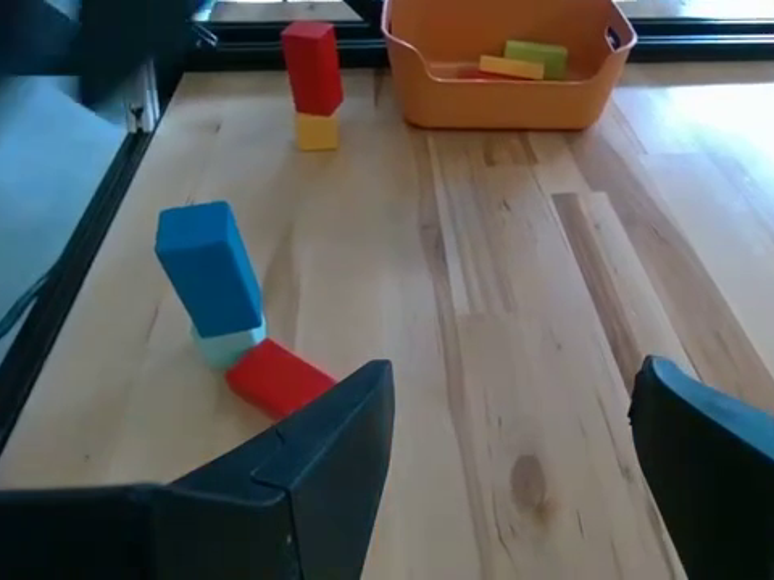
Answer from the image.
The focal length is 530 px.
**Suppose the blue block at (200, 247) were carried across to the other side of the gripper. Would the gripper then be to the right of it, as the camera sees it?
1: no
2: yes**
1

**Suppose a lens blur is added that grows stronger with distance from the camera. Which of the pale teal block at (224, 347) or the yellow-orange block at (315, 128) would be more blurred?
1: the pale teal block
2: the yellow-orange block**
2

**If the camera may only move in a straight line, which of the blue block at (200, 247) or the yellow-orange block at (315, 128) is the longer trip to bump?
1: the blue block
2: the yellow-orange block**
2

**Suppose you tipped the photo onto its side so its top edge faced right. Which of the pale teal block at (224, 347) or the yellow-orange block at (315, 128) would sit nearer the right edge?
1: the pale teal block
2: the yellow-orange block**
2

